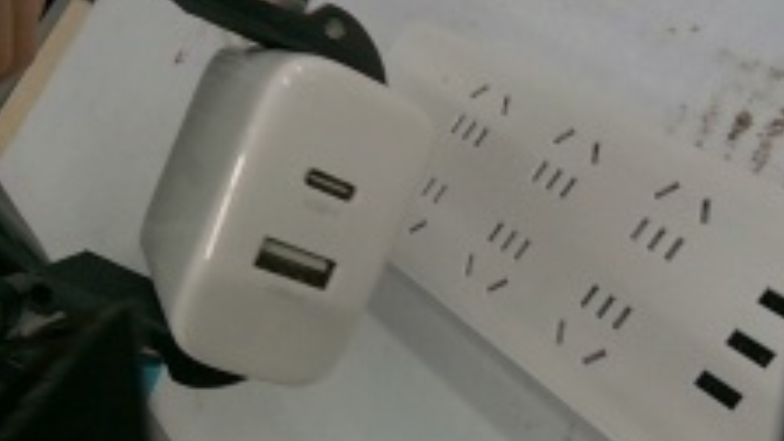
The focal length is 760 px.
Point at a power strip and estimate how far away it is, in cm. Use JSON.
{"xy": [628, 264], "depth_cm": 22.9}
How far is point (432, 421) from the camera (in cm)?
28.1
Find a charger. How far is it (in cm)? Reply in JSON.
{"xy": [295, 169], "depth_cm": 10.5}
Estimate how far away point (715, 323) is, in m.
0.210
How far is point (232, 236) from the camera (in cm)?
10.5
